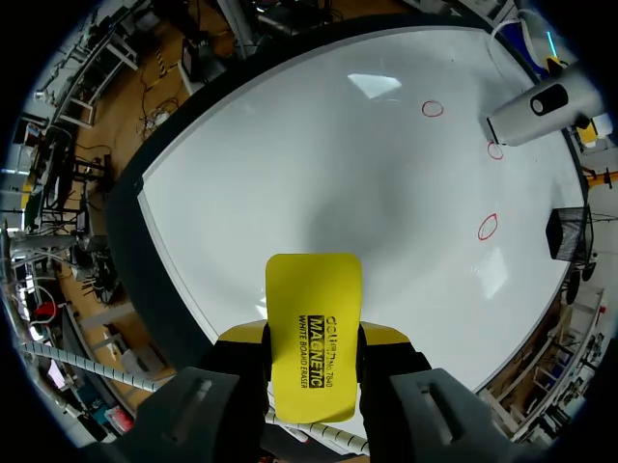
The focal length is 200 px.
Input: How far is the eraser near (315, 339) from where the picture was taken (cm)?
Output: 9.3 cm
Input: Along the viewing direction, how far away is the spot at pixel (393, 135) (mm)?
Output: 186 mm
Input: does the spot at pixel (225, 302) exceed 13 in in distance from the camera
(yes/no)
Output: no
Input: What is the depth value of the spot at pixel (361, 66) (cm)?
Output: 18.4 cm
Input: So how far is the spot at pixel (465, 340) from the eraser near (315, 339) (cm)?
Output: 23.6 cm
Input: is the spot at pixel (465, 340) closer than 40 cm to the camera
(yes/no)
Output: yes
